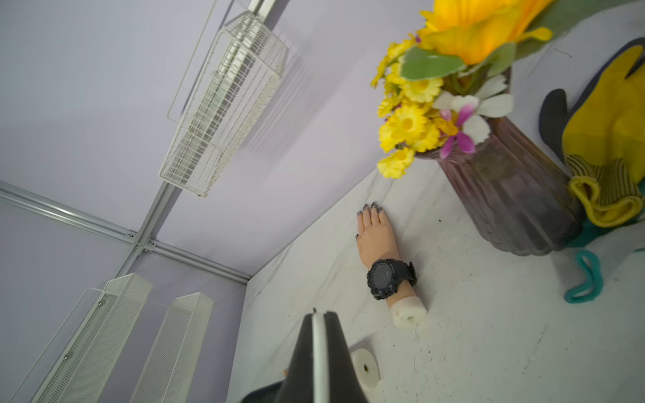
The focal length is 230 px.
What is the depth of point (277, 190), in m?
0.654
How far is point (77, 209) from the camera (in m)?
0.665
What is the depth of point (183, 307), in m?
0.687
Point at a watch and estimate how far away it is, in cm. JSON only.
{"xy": [389, 277], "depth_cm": 34.0}
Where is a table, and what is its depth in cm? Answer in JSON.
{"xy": [489, 331], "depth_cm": 27.0}
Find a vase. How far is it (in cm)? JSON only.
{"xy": [516, 202], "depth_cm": 21.8}
